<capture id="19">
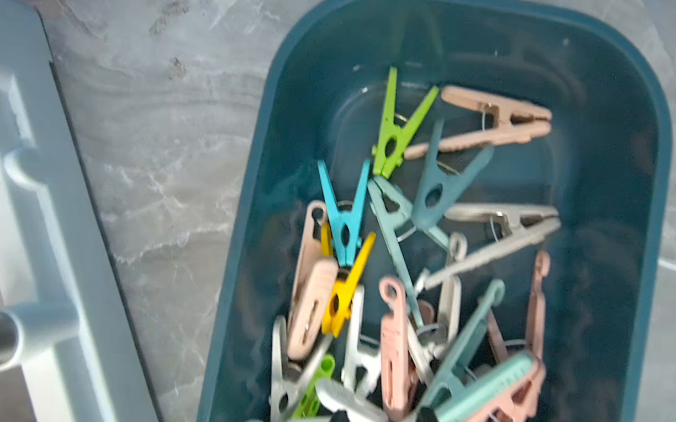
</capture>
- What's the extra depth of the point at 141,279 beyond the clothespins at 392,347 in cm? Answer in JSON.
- {"result_cm": 6.4}
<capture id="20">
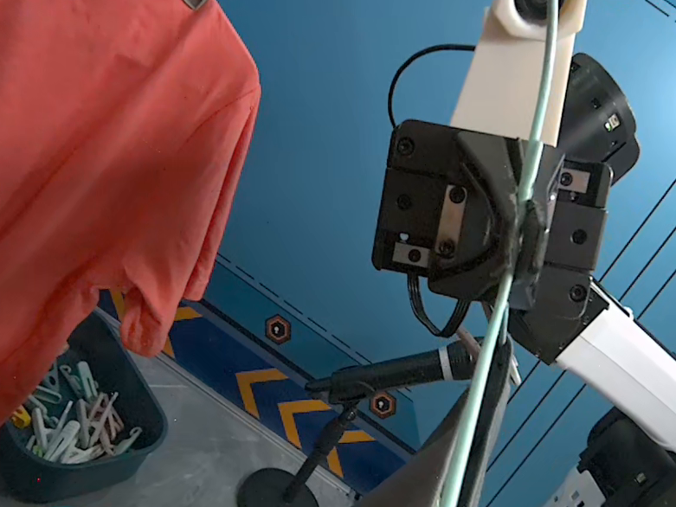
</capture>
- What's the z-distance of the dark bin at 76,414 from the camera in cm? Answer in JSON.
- {"result_cm": 71.6}
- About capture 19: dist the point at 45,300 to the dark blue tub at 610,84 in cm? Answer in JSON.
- {"result_cm": 28.6}
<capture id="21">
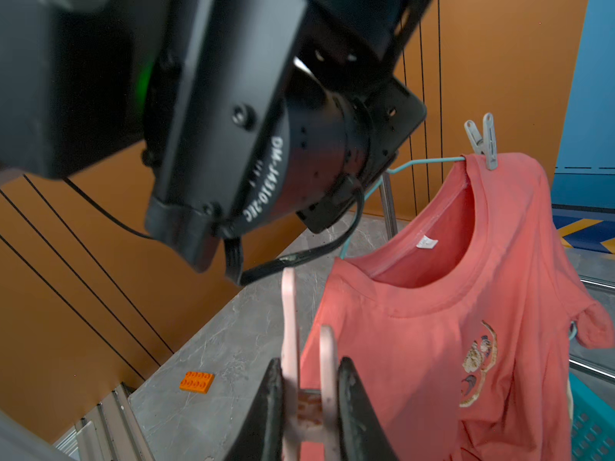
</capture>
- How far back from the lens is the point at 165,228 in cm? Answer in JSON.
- {"result_cm": 7.9}
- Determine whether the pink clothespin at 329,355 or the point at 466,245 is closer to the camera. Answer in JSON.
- {"result": "pink clothespin at 329,355"}
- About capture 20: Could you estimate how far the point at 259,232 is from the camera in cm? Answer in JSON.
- {"result_cm": 89.2}
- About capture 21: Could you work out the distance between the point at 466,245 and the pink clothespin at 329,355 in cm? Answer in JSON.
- {"result_cm": 23.8}
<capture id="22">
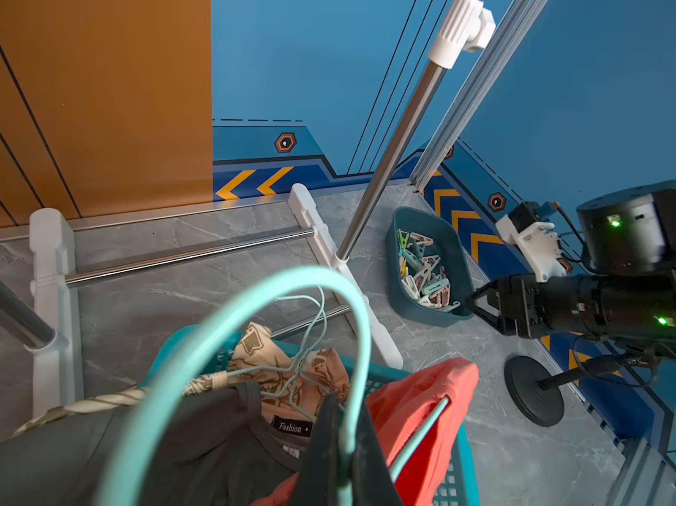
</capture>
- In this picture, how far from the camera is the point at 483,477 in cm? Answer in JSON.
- {"result_cm": 41.4}
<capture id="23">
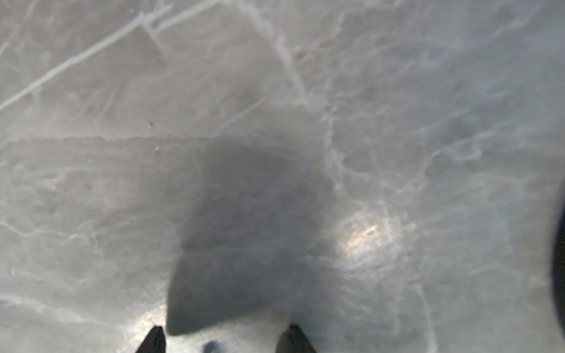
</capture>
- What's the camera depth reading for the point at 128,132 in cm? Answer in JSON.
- {"result_cm": 8.1}
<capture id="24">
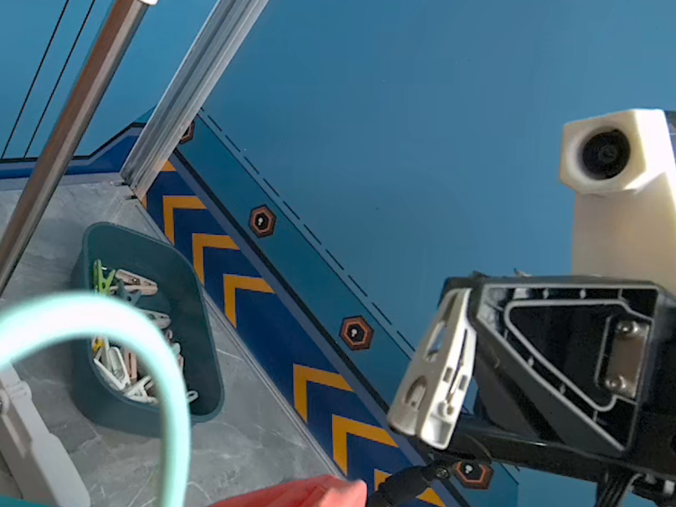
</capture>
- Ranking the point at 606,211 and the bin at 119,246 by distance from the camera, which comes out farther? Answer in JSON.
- {"result": "bin at 119,246"}
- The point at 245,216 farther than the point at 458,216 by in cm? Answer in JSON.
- {"result_cm": 11.3}
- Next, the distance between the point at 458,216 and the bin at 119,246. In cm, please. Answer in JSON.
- {"result_cm": 40.6}
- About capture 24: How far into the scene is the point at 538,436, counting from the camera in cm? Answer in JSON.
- {"result_cm": 28.1}
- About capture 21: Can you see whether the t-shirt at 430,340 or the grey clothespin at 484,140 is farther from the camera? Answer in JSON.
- {"result": "grey clothespin"}
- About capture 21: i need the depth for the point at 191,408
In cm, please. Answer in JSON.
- {"result_cm": 49.1}
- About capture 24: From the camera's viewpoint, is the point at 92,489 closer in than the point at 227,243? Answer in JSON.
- {"result": true}
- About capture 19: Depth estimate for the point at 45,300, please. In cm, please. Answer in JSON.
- {"result_cm": 20.9}
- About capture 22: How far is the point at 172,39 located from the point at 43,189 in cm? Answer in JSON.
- {"result_cm": 27.9}
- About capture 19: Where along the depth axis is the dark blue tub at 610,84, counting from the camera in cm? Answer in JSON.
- {"result_cm": 14.6}
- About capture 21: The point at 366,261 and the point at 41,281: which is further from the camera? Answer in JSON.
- {"result": "point at 41,281"}
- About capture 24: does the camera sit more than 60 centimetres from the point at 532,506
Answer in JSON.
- {"result": true}
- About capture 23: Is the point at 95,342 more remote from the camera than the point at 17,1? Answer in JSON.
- {"result": true}
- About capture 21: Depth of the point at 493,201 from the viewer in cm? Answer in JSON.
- {"result_cm": 24.4}
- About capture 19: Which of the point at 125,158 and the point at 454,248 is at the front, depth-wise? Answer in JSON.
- {"result": "point at 454,248"}
